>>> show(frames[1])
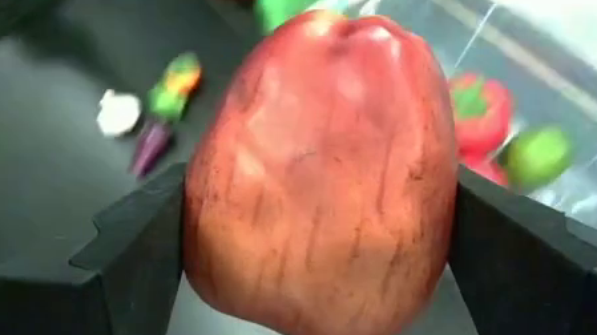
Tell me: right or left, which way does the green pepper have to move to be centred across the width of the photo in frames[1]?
Left

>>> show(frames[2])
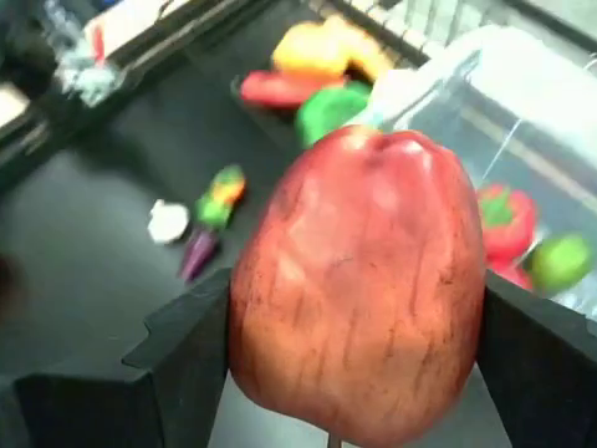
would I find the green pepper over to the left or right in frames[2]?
Right

